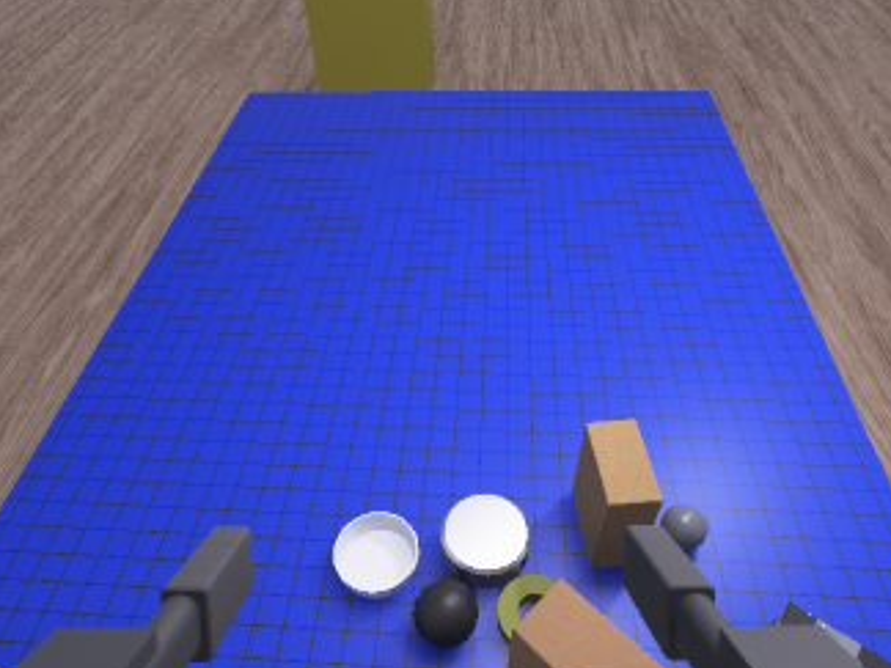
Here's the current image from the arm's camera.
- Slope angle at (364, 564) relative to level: 0°
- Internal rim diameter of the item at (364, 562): 8 cm
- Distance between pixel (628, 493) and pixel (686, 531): 11 cm
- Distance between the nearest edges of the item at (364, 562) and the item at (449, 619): 2 cm
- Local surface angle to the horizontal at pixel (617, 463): 0°
